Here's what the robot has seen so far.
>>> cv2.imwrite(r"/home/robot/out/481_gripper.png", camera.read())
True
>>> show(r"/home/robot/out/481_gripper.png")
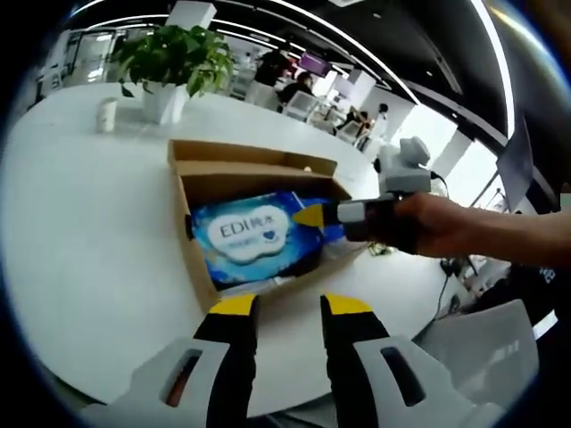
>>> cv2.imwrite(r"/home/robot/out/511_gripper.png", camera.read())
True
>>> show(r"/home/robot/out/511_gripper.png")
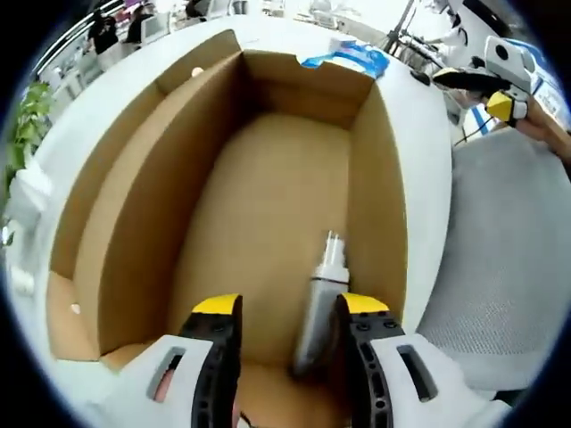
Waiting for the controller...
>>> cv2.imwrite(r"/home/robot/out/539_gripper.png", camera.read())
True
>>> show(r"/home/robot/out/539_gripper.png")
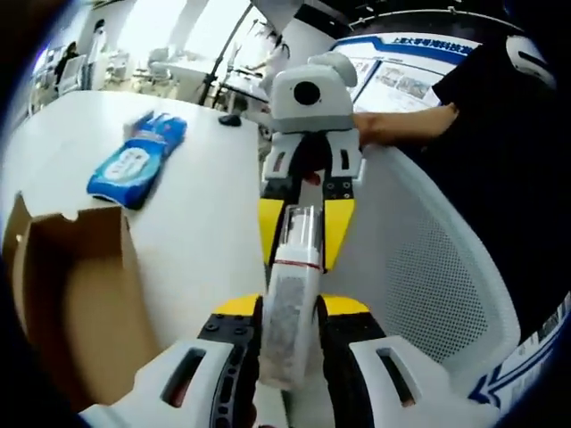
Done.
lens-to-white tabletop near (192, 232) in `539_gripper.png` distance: 0.26 m
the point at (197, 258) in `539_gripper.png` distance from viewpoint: 0.24 m
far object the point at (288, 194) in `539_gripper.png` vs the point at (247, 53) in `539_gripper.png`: the point at (247, 53) in `539_gripper.png`
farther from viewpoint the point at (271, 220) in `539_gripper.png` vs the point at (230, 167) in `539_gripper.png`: the point at (230, 167) in `539_gripper.png`
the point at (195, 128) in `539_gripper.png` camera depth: 0.48 m
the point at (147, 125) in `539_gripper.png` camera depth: 0.30 m
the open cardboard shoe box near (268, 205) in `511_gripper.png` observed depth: 0.17 m
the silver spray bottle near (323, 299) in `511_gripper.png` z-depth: 0.13 m
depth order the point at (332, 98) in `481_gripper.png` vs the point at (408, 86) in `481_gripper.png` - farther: the point at (408, 86) in `481_gripper.png`
